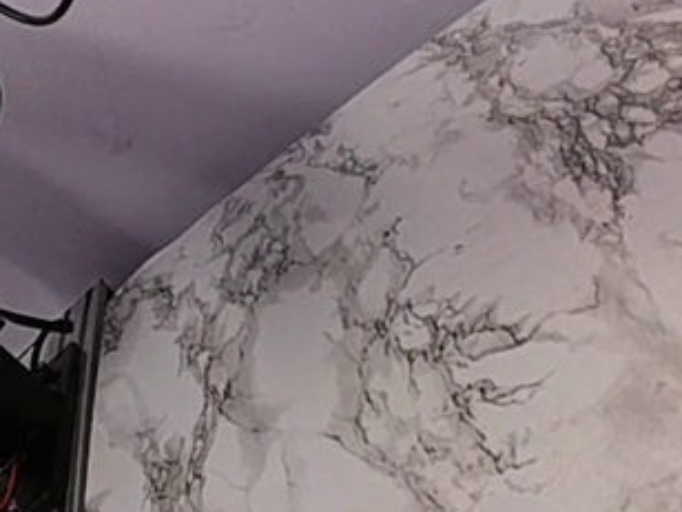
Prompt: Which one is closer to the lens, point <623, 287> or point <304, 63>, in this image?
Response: point <623, 287>

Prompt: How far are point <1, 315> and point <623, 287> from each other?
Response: approx. 0.383 metres

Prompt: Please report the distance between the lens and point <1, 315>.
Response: approx. 0.463 metres

